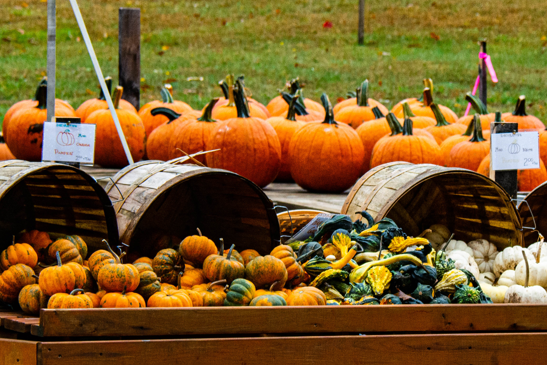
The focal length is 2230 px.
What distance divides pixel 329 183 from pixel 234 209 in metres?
6.17

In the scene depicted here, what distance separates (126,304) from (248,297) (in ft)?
1.68

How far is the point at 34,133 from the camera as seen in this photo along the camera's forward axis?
16.6 meters

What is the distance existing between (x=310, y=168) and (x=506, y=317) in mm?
7452

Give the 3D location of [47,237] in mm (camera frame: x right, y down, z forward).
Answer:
(-810, 199, 8029)

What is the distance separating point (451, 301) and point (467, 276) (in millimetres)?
240

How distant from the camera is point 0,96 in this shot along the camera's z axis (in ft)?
94.9

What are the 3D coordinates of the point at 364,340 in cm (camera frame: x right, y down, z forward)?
(30, 51, 724)

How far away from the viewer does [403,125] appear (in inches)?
585

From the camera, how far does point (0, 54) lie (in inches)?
1391

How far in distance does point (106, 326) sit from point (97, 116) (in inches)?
382

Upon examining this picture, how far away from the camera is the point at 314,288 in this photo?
775 centimetres

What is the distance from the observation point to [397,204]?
31.0 ft

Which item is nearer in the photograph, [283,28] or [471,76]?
[471,76]

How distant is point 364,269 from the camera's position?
7.98 meters

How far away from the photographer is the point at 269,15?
1625 inches

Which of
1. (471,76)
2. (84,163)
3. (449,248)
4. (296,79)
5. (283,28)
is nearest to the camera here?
(449,248)

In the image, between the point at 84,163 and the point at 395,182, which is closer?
the point at 395,182

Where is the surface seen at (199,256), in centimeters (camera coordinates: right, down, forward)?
(-27, 28, 827)

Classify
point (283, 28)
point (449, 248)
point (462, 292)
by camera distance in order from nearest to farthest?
point (462, 292), point (449, 248), point (283, 28)

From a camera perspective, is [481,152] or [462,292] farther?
[481,152]

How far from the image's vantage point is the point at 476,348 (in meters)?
7.43

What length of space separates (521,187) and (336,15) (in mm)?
27523
